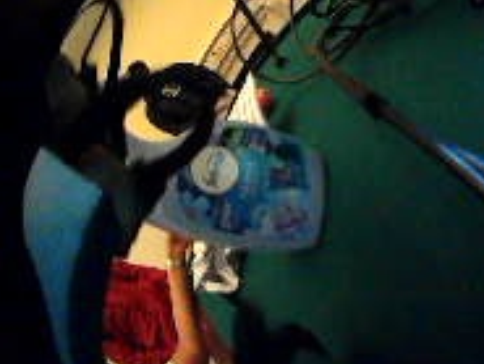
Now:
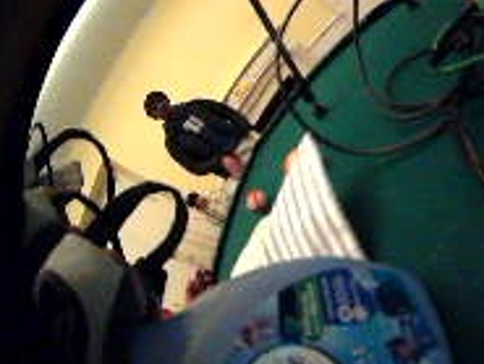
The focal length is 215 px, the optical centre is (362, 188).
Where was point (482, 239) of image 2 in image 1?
[342, 116]
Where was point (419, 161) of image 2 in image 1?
[325, 79]
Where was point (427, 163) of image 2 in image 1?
[328, 79]
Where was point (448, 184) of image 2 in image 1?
[334, 89]
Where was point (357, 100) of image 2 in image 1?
[307, 46]
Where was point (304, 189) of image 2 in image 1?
[244, 105]
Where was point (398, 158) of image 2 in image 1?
[316, 80]
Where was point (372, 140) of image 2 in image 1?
[307, 72]
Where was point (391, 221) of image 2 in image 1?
[302, 120]
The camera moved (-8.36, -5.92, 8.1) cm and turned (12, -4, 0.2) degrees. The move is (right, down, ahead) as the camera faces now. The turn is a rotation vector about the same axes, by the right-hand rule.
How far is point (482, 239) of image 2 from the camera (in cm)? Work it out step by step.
Same point in image 1: (342, 116)
Lens distortion: too large to triangulate
Depth by eye ≈ 12.4 cm
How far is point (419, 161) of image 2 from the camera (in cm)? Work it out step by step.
Same point in image 1: (325, 79)
Lens distortion: too large to triangulate
Depth by eye ≈ 19.7 cm
